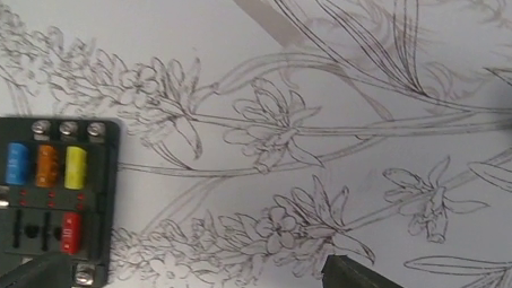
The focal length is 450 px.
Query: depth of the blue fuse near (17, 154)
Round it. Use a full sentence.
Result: The blue fuse near (17, 154) is at a depth of 8 inches.
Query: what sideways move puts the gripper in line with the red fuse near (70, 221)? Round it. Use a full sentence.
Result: The left/right displacement of the red fuse near (70, 221) relative to the tool tip is 2 inches left.
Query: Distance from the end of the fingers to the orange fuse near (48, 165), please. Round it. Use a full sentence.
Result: The straight-line distance between the gripper tips and the orange fuse near (48, 165) is 4 inches.
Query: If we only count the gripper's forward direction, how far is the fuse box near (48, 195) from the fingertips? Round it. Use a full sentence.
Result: Counting only the direction the gripper points, the fuse box is ahead of the jaw tips by 2 inches.
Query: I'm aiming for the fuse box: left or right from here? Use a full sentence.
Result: Relative to the gripper, the fuse box is on the left.
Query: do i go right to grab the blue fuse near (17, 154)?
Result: No
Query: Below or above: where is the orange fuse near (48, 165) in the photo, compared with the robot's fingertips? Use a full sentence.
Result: In the photo, the orange fuse near (48, 165) is above the robot's fingertips.
